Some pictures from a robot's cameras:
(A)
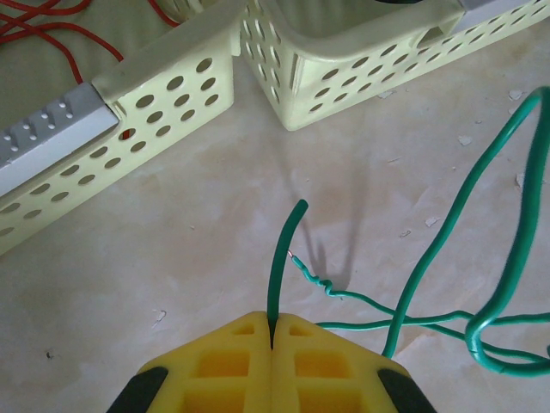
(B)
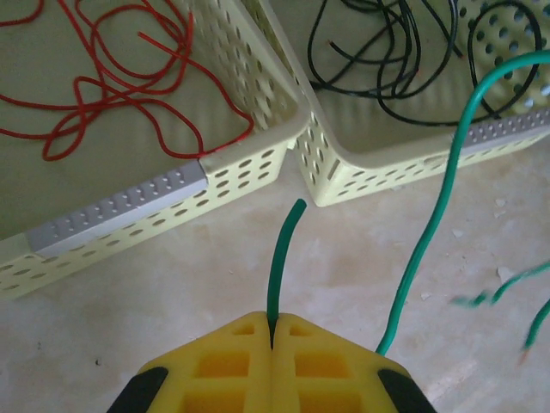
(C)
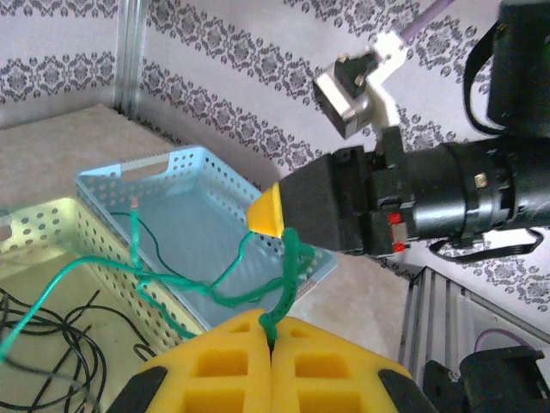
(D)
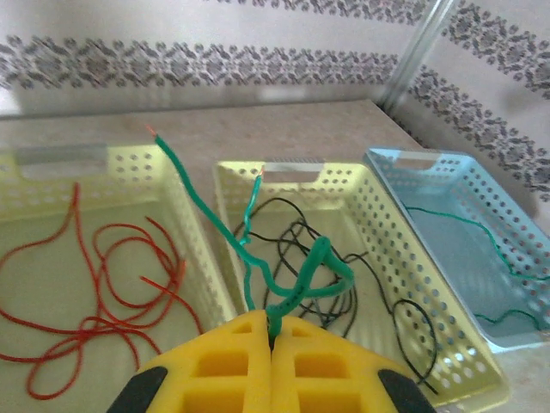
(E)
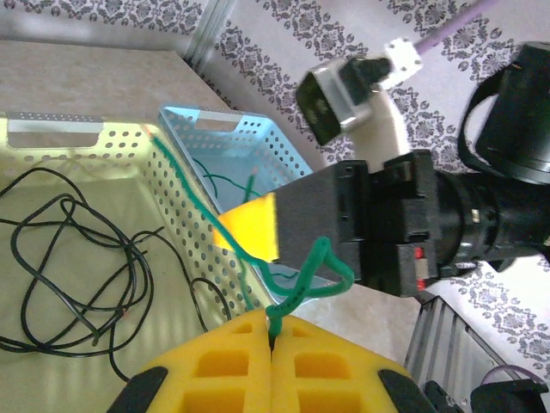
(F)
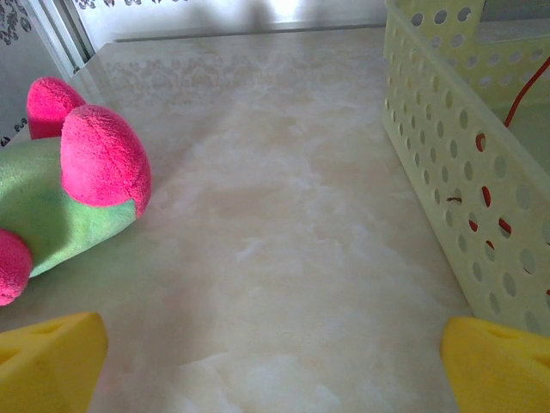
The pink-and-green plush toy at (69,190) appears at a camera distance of 15.2 cm.
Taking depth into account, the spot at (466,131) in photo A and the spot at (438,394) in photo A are 14.6 cm apart.
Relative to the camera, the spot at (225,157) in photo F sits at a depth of 24.9 cm.
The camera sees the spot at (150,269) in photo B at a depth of 22.0 cm.
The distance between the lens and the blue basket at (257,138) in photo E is 57.2 cm.
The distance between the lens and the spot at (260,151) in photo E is 58.2 cm.
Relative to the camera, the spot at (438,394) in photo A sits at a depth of 16.7 cm.
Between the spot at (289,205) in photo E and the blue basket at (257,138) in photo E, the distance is 42.5 cm.
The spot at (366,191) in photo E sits 17.6 cm from the camera.
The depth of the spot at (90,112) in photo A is 10.6 cm.
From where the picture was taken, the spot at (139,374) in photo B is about 6.3 cm away.
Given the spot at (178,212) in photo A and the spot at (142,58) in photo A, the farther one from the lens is the spot at (178,212) in photo A.
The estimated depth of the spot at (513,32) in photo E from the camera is 48.7 cm.
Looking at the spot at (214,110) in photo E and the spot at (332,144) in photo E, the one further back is the spot at (332,144) in photo E.
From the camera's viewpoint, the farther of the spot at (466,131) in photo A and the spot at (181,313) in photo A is the spot at (466,131) in photo A.
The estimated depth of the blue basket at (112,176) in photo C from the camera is 44.9 cm.
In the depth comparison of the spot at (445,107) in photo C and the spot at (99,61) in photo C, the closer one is the spot at (445,107) in photo C.
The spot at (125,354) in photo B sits 20.1 cm from the camera.
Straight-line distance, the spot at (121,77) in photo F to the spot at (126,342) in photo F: 29.5 cm.
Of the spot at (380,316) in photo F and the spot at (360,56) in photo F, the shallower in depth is the spot at (380,316) in photo F.
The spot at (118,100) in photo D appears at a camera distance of 52.7 cm.
